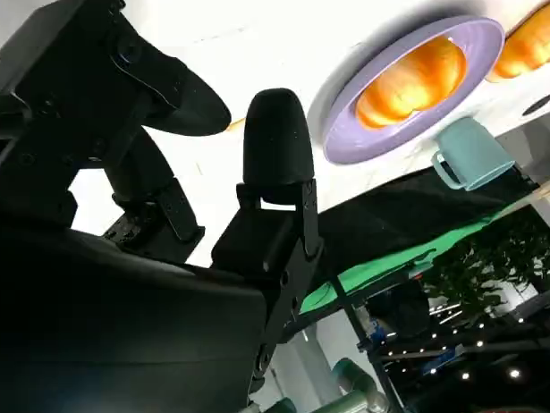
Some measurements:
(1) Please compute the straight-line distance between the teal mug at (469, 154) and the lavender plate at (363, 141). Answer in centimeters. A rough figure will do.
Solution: 21 cm.
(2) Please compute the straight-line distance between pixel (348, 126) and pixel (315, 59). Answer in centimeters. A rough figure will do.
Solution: 11 cm.
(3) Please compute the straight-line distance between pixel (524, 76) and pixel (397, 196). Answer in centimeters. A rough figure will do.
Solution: 57 cm.
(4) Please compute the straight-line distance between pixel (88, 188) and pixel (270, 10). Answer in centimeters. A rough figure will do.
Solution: 20 cm.
